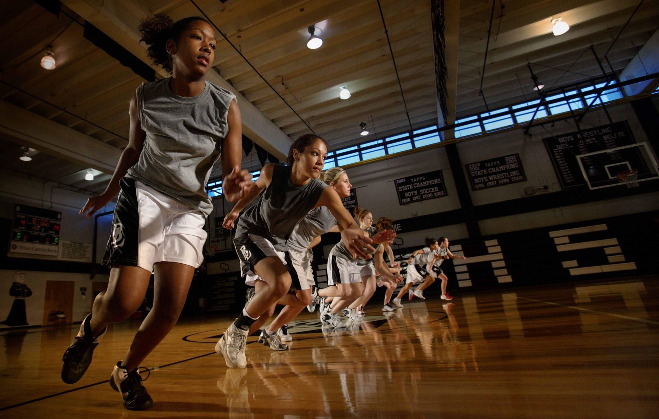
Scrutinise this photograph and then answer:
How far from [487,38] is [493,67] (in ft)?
4.41

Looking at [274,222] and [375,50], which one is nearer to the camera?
[274,222]

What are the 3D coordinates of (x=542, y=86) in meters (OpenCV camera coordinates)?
(6.06, -3.52, 9.10)

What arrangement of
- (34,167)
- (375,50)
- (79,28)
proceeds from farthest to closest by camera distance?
1. (34,167)
2. (375,50)
3. (79,28)

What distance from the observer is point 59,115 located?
24.9 ft

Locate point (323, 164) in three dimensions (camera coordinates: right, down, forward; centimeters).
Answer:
(-4, -29, 205)

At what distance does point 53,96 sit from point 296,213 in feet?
26.2

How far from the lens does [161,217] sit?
1.24 metres

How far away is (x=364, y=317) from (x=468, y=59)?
670cm

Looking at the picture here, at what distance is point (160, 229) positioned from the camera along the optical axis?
1223 mm

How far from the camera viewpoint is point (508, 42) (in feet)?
23.4

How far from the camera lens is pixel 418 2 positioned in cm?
596

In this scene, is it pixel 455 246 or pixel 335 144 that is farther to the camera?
pixel 335 144

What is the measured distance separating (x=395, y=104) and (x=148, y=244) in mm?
9015

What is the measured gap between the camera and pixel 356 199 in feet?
35.6

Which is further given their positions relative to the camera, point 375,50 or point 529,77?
point 529,77

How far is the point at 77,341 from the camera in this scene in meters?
1.17

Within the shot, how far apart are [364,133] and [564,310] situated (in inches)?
294

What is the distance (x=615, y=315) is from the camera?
1948 millimetres

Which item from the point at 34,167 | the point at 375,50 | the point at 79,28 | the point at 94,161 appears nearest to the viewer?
the point at 79,28

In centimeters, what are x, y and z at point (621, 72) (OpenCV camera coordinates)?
(830, -390, 909)

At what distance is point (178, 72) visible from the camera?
1.36 metres

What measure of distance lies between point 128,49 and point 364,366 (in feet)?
19.3
